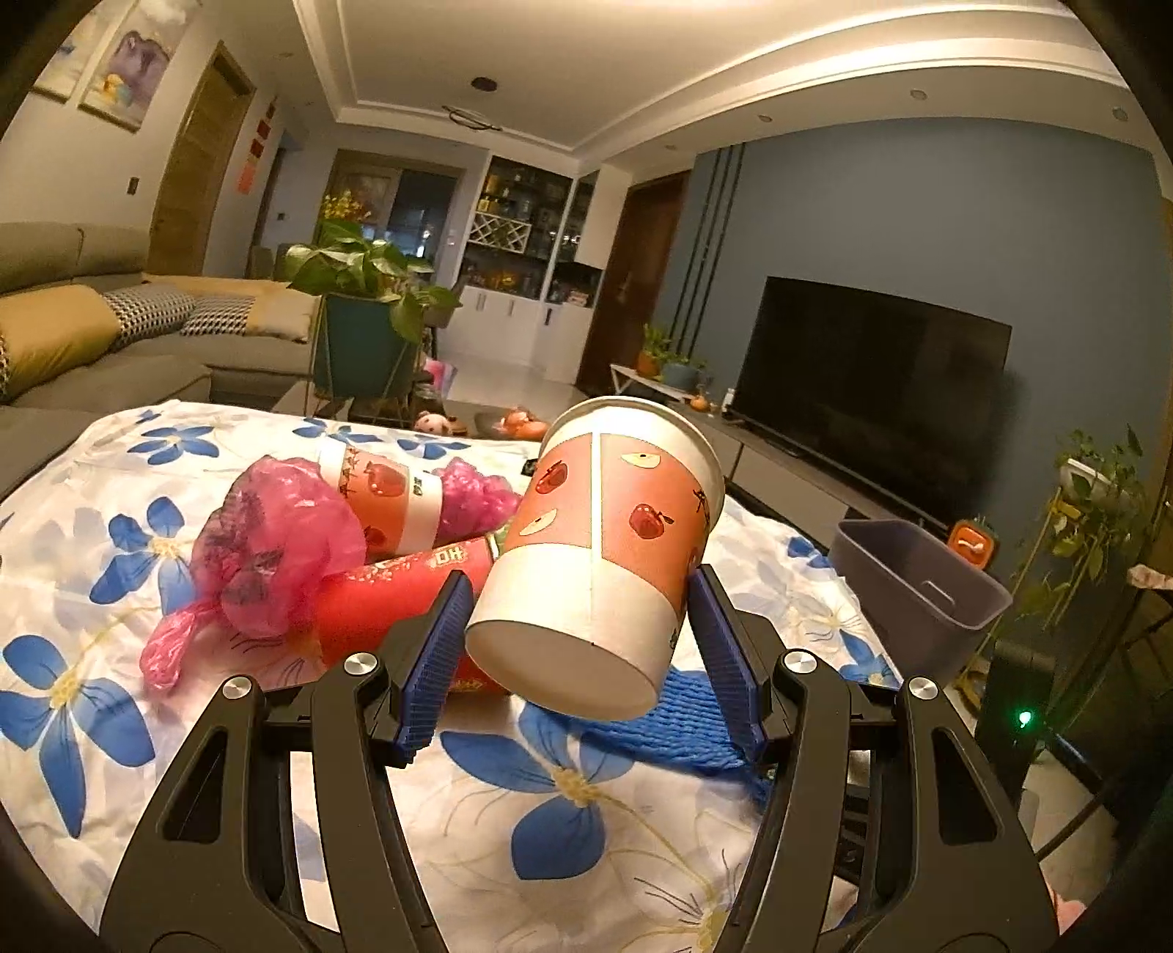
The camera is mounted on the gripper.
breadth of the paper cup = 5 centimetres.
distance between the pink bag at (279,543) and the paper cup at (598,543) = 14 centimetres.
